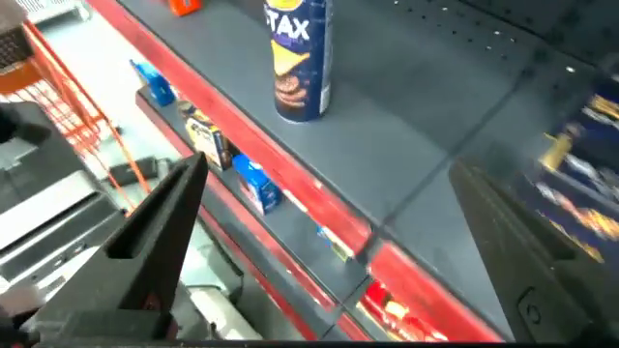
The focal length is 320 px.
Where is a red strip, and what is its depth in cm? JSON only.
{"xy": [416, 289], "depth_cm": 29.4}
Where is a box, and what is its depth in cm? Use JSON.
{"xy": [261, 189], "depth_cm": 67.6}
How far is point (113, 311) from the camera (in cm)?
6.1
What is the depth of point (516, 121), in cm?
37.5
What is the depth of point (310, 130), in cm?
36.6
